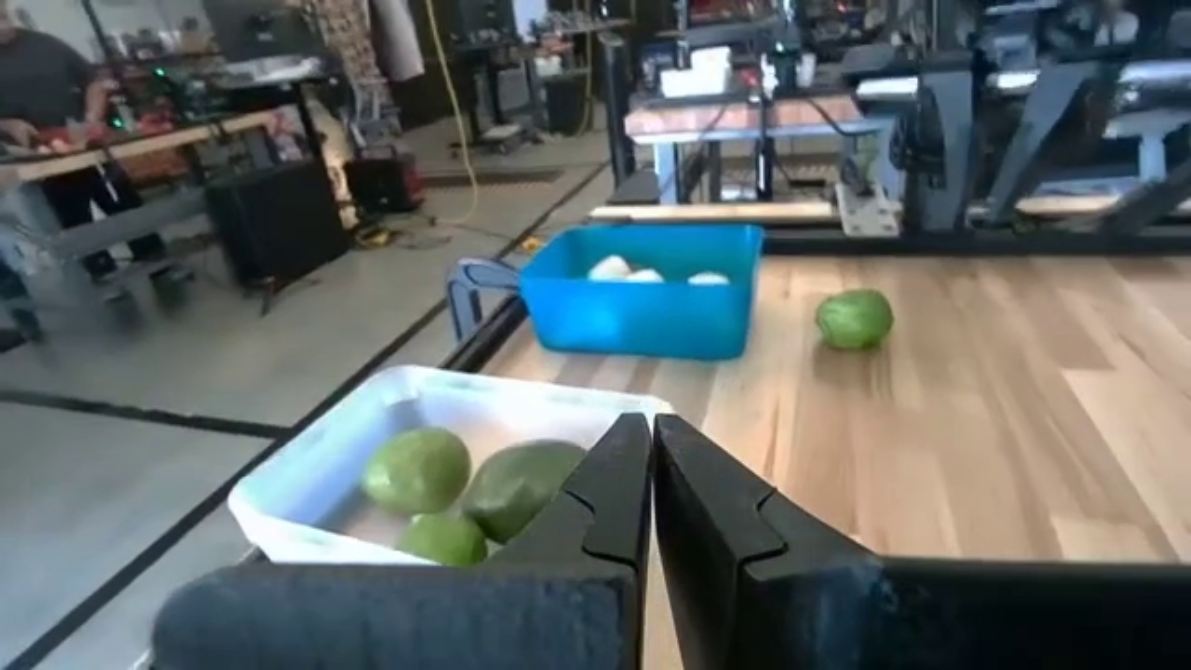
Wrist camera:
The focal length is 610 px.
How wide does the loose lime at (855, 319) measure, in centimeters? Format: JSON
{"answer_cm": 5.3}
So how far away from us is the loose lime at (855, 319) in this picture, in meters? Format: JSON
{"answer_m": 0.434}
